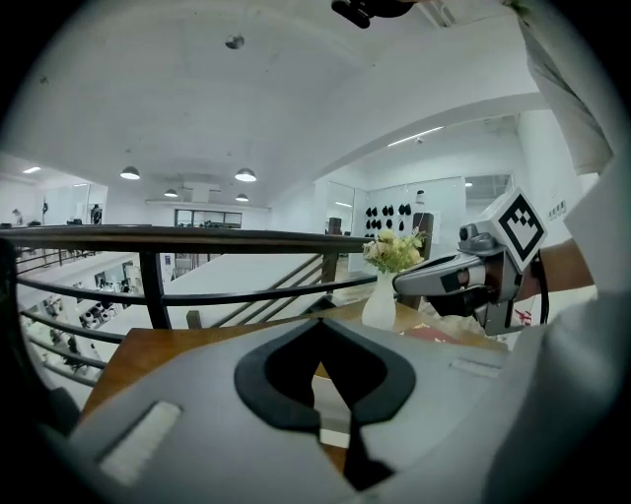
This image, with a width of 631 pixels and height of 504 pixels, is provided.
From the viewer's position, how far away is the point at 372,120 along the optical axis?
1399 millimetres

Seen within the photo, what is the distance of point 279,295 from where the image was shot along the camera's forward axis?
1.791 feet

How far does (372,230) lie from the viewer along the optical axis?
12.563 ft

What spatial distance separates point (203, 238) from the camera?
37.3 cm

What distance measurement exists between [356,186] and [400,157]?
1322 mm

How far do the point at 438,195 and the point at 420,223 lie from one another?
2.14m

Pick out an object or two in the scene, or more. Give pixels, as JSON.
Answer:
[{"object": "pale case", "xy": [332, 410]}]

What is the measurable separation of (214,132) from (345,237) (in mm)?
4096

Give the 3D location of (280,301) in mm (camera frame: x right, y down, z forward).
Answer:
(-510, 765, 2022)

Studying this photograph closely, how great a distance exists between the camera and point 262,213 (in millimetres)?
5674

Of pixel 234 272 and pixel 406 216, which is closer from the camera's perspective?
pixel 234 272

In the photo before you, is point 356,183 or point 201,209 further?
point 201,209

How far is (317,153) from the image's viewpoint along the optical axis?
2505mm

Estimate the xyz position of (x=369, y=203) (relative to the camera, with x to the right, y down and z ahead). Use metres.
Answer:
(1.478, -1.264, 3.911)

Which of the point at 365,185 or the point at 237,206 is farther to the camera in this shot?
the point at 237,206

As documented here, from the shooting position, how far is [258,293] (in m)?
0.51

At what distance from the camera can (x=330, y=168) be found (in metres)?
2.40

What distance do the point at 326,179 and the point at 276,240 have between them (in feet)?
10.55
